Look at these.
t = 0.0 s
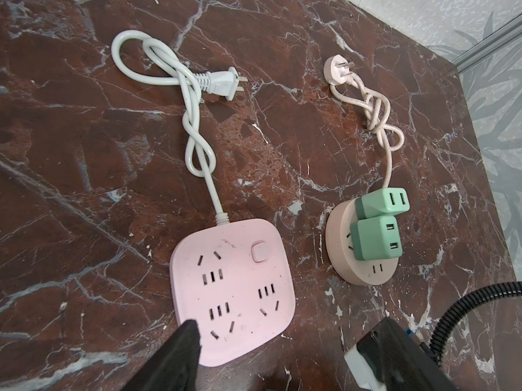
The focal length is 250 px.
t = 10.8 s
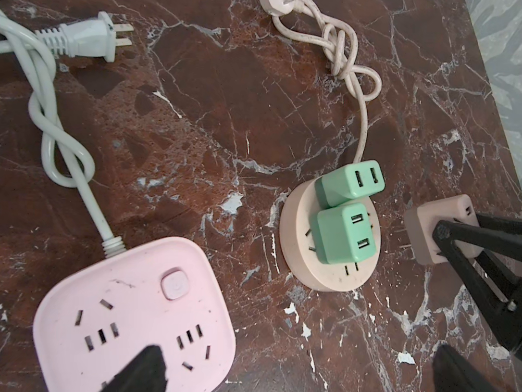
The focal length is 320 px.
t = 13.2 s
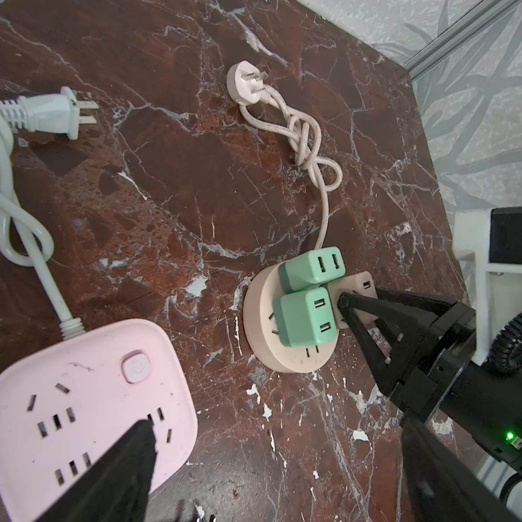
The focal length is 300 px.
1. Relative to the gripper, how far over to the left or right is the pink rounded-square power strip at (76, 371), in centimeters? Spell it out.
left eleven centimetres
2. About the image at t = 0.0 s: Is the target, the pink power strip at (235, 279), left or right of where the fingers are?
left
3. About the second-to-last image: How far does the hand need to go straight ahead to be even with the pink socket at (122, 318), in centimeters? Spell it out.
eight centimetres
